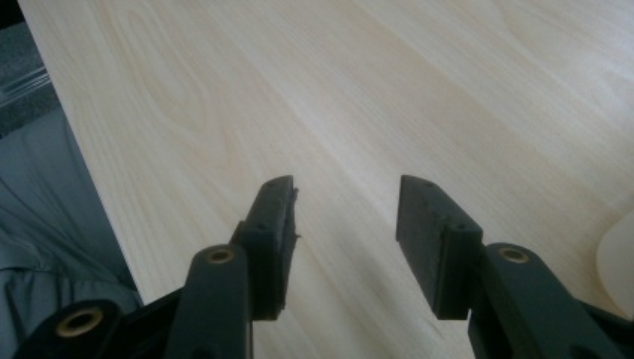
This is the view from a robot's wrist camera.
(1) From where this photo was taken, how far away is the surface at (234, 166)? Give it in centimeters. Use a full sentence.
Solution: The surface at (234, 166) appears at a camera distance of 16.9cm.
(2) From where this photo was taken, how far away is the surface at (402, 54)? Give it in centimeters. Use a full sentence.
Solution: The surface at (402, 54) appears at a camera distance of 19.2cm.
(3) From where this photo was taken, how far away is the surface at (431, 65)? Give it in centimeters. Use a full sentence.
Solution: The surface at (431, 65) appears at a camera distance of 18.6cm.
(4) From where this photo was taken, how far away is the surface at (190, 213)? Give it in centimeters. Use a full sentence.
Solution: The surface at (190, 213) appears at a camera distance of 15.9cm.
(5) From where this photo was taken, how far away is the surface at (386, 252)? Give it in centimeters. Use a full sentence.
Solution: The surface at (386, 252) appears at a camera distance of 14.1cm.
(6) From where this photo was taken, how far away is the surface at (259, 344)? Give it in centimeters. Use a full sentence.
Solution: The surface at (259, 344) appears at a camera distance of 13.0cm.
